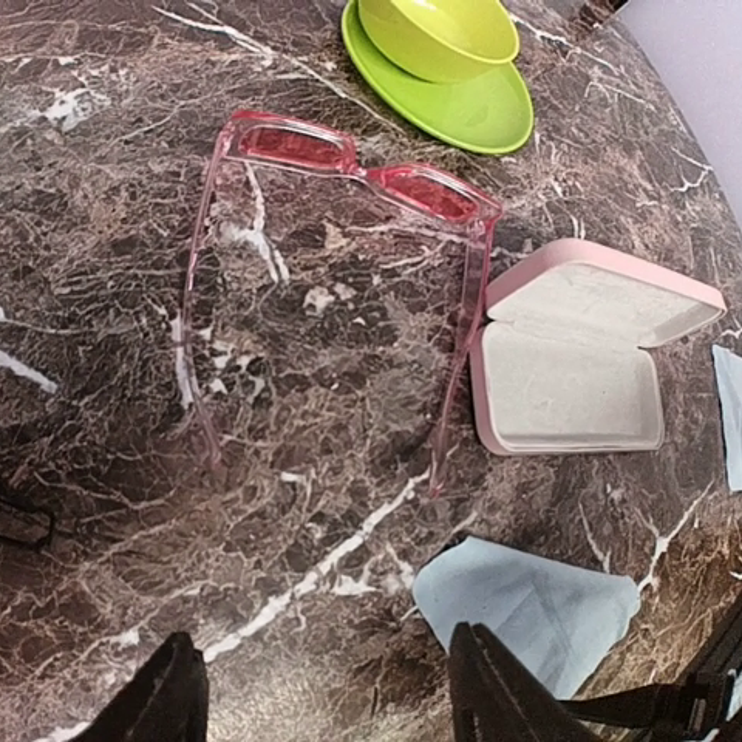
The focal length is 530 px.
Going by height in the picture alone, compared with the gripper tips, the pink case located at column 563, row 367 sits higher.
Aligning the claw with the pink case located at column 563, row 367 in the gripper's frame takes 14.4cm right and 3.0cm down.
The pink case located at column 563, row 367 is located 25.7cm from the end effector's fingertips.
